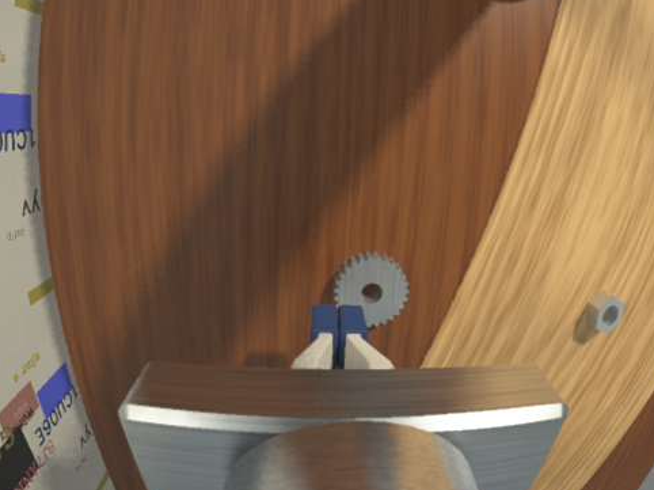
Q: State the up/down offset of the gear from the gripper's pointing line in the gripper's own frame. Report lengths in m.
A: up by 0.014 metres
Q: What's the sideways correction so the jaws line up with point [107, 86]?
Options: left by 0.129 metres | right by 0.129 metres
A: left by 0.129 metres
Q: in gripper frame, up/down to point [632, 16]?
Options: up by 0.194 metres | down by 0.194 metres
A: up by 0.194 metres
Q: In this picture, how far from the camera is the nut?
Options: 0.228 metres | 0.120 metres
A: 0.228 metres
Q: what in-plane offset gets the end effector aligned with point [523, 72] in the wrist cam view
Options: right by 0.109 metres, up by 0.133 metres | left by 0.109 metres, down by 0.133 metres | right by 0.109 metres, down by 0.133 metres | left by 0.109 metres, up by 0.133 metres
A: right by 0.109 metres, up by 0.133 metres
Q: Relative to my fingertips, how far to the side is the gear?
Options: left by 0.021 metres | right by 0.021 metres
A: right by 0.021 metres
